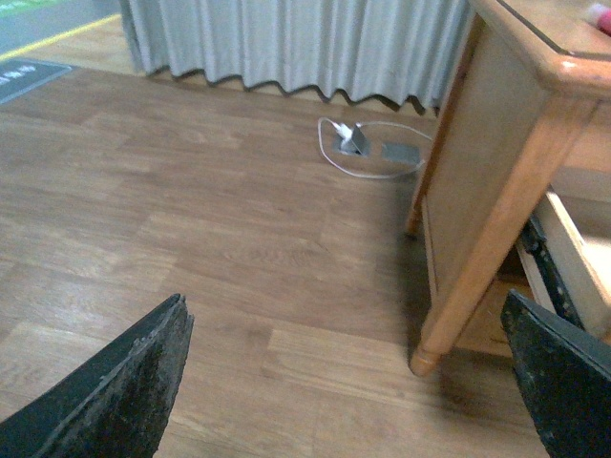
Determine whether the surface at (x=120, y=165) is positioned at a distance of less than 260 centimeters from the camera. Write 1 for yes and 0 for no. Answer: 1
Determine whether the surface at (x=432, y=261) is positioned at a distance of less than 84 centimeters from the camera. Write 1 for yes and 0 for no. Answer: 1
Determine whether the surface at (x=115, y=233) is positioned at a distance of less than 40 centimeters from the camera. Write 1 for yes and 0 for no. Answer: 0
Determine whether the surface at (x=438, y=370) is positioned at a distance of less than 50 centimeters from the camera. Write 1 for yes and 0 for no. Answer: 0
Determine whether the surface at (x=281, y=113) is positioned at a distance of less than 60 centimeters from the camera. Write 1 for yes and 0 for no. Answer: 0
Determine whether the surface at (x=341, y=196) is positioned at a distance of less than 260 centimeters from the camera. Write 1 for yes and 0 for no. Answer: 1
